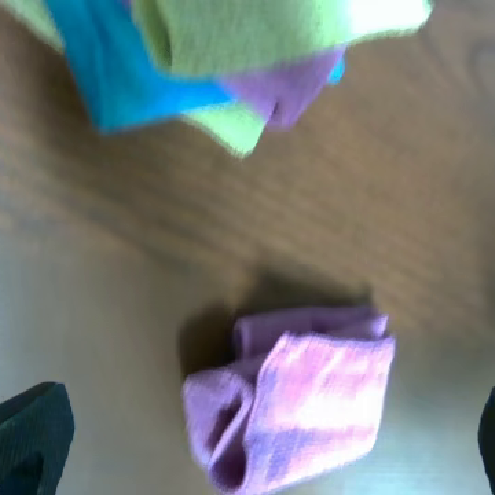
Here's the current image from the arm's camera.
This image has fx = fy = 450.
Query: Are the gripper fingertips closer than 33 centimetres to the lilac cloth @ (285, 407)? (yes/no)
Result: Yes
